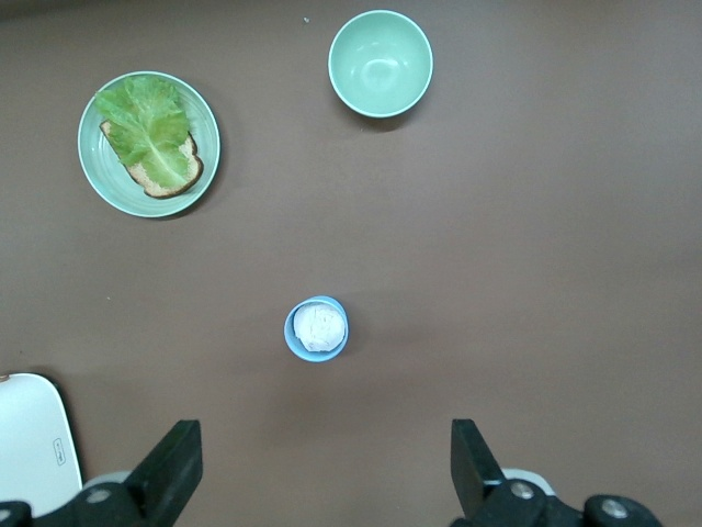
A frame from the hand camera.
Operator: So how far away from us is the spot at column 649, row 306 in this picture?
Robot: Roughly 0.612 m
Operator: Distance, the spot at column 649, row 306 to the spot at column 281, row 55?
Robot: Roughly 0.640 m
Operator: what is distance of the spot at column 355, row 331 to the camera
Robot: Roughly 0.625 m
